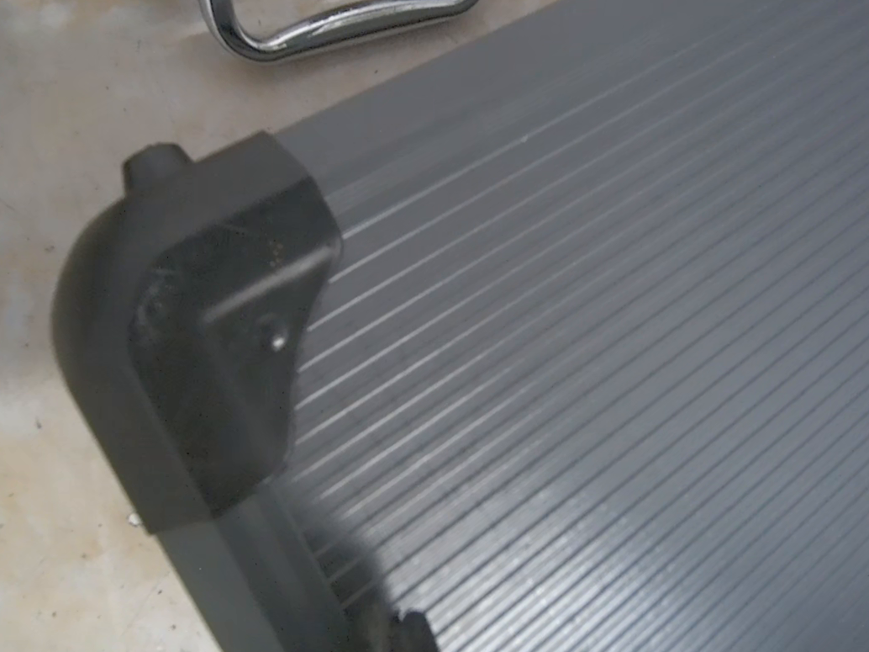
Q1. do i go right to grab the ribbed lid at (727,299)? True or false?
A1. True

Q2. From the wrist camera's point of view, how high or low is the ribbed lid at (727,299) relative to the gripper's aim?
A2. Up 1.3 inches

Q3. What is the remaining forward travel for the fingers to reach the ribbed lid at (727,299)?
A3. About 1.7 inches

